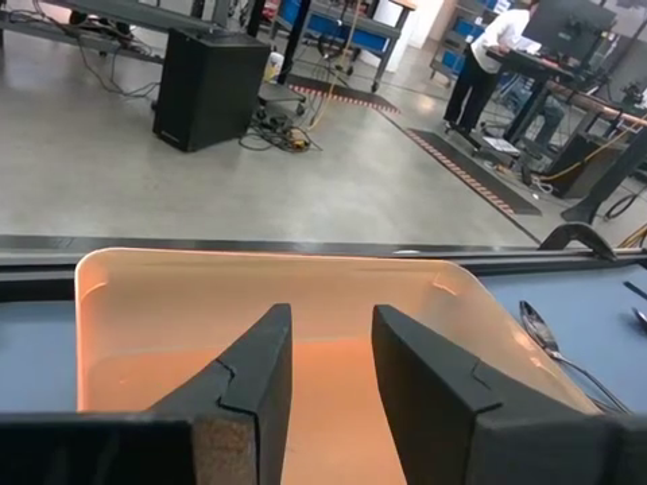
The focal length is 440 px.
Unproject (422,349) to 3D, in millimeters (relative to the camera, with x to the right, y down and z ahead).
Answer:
(18, 19, 80)

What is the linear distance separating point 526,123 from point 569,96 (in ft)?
1.447

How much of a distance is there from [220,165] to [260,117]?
865mm

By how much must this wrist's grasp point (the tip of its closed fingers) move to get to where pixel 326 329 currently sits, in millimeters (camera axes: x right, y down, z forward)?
(-1, 39, 190)

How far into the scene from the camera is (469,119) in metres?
4.449

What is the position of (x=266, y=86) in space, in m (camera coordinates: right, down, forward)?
(-0.441, -1.185, 3.308)

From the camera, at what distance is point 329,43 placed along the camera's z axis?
4.146 meters

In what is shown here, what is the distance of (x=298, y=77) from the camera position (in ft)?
13.150

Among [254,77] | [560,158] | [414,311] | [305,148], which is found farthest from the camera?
[560,158]

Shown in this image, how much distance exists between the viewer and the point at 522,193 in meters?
3.851

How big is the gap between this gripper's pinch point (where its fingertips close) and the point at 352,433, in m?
0.170

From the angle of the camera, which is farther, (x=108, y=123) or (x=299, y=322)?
(x=108, y=123)

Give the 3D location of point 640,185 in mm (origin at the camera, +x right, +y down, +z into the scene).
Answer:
(3469, -627, 4986)

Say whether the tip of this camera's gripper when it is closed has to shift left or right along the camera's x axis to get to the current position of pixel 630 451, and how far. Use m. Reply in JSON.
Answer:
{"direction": "right", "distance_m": 0.023}

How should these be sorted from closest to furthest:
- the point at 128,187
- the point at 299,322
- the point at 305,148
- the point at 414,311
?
1. the point at 299,322
2. the point at 414,311
3. the point at 128,187
4. the point at 305,148

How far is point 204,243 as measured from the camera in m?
1.722

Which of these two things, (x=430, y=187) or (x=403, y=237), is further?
(x=430, y=187)

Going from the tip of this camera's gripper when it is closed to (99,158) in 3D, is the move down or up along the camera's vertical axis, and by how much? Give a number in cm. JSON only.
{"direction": "up", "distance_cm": 40.8}

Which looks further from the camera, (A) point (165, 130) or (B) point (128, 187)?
(A) point (165, 130)

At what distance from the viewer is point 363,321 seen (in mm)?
311

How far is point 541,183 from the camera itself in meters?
4.283

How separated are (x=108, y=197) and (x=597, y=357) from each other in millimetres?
1763

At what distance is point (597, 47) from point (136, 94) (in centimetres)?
364.8

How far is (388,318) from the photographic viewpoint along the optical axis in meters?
0.096

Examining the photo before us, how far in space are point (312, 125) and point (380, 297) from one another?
10.365 feet

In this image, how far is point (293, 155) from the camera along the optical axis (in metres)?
2.750

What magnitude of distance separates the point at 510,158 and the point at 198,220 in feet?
11.480
